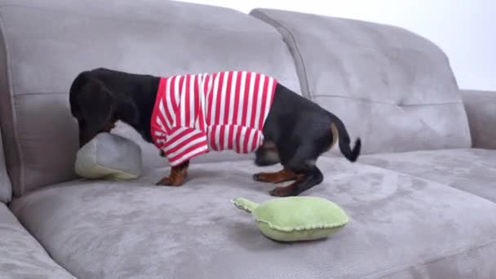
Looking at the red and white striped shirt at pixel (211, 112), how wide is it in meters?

0.13 metres

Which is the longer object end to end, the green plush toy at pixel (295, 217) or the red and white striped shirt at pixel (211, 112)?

the red and white striped shirt

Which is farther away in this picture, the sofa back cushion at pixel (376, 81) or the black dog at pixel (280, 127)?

the sofa back cushion

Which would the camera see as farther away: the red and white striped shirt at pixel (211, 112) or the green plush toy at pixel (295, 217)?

the red and white striped shirt

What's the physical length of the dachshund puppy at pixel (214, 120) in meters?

0.50 metres

